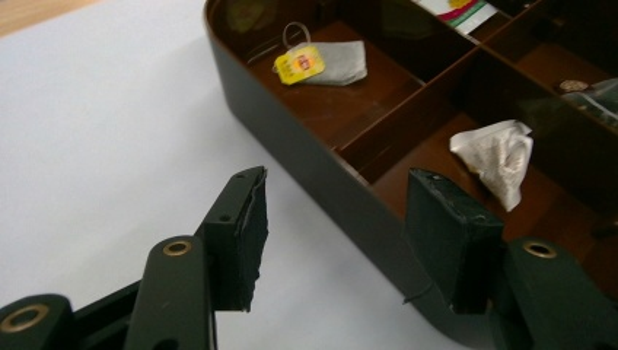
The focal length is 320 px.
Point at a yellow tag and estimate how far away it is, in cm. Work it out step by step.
Pixel: (299, 64)
Opposite edges: (279, 72), (319, 56)
Span in pixels = √((319 − 279)² + (72 − 56)²) = 43 px
Real span ≈ 3.2 cm
Distance from the camera = focal length × real span ÷ span in pixels = 320 × 3.2 ÷ 43 = 23.8 cm
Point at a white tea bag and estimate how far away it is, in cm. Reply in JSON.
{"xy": [491, 149], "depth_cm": 18.5}
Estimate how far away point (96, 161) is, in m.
0.20
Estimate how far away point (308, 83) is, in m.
0.23
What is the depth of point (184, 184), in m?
0.20
